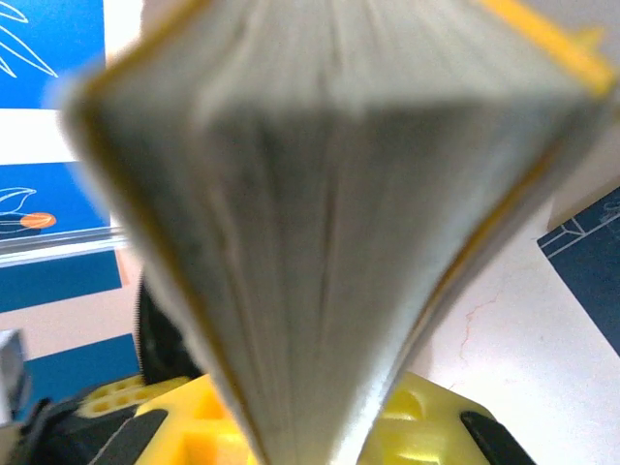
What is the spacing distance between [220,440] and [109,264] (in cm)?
92.9

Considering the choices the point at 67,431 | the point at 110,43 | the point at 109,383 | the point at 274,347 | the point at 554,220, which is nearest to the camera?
the point at 274,347

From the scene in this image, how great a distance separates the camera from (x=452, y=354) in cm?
24.0

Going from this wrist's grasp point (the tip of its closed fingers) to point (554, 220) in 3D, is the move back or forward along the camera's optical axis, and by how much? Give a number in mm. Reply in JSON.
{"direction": "forward", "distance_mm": 83}

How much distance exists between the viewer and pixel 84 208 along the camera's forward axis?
0.788 m

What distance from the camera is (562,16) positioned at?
162 millimetres

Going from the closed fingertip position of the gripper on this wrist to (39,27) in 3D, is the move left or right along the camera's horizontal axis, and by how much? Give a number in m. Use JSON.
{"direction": "left", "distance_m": 0.321}

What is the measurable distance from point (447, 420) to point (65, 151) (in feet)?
2.401

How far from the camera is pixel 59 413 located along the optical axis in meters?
0.222

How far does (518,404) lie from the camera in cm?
20.7

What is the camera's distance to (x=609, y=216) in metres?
0.152

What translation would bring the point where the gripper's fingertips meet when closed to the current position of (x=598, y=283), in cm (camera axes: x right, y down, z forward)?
(12.1, -1.2, 6.5)

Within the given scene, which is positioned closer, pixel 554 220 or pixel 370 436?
pixel 370 436

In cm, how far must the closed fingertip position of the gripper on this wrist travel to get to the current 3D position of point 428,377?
19.9

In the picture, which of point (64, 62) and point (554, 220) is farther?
point (64, 62)

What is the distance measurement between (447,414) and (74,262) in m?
0.960

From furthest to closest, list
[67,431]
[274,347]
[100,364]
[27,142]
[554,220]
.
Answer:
[100,364] > [27,142] > [67,431] > [554,220] > [274,347]

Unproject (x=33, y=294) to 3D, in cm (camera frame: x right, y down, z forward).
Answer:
(-57.4, 13.2, 78.8)

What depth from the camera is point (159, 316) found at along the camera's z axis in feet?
0.813

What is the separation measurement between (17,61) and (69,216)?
0.391m

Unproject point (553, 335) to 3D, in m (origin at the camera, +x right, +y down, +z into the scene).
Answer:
(0.122, 0.052, 0.185)

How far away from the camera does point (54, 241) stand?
832mm

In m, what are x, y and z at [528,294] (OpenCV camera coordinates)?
(0.114, 0.033, 0.193)

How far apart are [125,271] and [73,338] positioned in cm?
17.5

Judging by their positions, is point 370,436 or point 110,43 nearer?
point 370,436

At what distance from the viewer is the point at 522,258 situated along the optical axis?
193 millimetres

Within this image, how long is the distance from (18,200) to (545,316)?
83.3 cm
